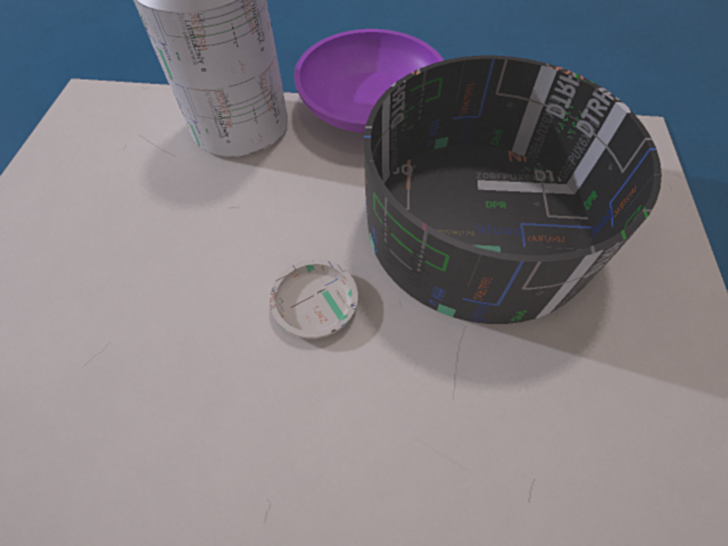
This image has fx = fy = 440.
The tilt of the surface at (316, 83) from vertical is 52 deg.
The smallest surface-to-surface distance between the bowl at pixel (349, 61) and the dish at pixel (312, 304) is 10.1 cm.
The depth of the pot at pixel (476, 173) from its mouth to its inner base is 6.7 cm.
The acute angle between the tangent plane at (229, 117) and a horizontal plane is 90 deg.
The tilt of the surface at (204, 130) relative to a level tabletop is 90 deg.
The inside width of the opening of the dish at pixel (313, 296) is 4.4 cm.
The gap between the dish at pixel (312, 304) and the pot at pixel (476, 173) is 2.2 cm.
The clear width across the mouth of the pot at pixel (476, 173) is 14.6 cm.
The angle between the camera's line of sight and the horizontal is 58 deg.
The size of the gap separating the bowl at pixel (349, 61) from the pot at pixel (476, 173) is 0.5 cm.
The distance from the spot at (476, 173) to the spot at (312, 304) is 15.1 cm.
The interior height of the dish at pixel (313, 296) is 0.6 cm.
